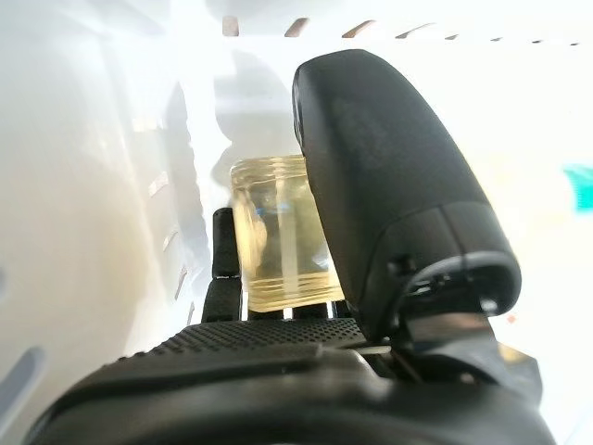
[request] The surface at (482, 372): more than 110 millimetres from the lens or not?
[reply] nope
